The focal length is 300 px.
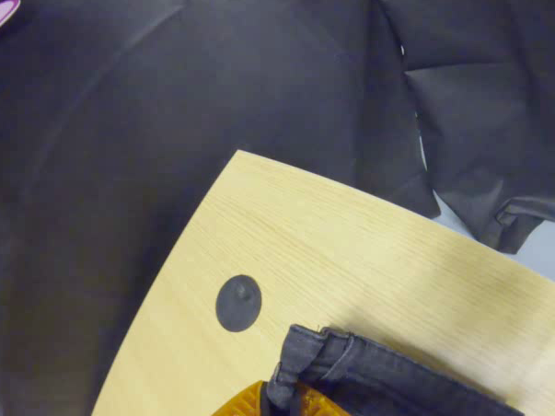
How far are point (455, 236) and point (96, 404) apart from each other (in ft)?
2.034

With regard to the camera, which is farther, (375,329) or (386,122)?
(386,122)

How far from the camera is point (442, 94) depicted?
518 mm

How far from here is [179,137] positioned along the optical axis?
1.138ft

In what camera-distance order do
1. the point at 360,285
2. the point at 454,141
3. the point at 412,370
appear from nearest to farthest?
1. the point at 412,370
2. the point at 360,285
3. the point at 454,141

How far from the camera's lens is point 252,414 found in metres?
0.088

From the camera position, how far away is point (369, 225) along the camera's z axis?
0.221 meters

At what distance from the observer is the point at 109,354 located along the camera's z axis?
36.7cm

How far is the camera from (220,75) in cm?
34.1

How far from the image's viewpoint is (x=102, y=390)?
0.353 meters

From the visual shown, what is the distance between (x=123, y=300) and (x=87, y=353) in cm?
12.8

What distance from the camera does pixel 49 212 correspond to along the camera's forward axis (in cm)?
26.4

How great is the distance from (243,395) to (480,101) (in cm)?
70.0

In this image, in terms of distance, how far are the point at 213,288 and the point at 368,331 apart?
17.8 centimetres

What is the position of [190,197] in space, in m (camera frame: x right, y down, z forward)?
(-0.116, -0.019, 0.389)

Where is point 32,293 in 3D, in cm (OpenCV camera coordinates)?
(-30.9, 10.0, 26.3)

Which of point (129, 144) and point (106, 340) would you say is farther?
point (106, 340)

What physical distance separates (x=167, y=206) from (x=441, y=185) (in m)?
0.735

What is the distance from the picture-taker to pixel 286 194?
0.297m

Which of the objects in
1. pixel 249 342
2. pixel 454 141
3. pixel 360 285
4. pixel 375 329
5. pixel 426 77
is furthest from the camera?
pixel 454 141

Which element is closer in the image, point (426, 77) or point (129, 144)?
point (129, 144)

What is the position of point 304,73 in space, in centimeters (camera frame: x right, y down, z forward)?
(3.7, -22.1, 38.3)

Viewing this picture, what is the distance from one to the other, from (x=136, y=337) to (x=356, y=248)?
0.339 meters
